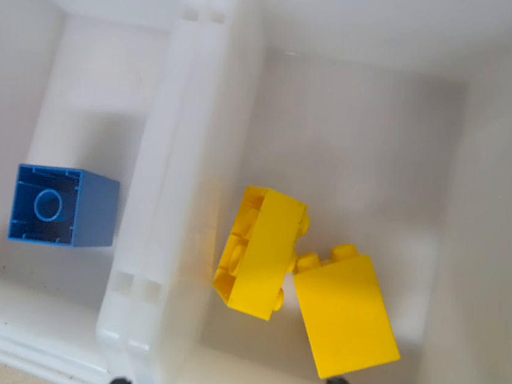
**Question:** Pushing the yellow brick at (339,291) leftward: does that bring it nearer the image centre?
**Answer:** yes

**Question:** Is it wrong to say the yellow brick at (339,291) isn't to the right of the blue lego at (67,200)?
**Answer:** yes

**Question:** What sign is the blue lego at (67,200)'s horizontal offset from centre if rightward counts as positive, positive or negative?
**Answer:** negative

